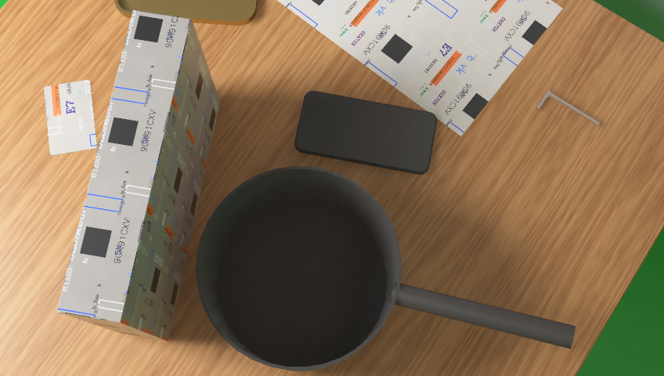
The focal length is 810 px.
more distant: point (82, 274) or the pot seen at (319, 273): pot seen at (319, 273)
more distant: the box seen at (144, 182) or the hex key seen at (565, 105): hex key
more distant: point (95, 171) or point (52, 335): point (52, 335)
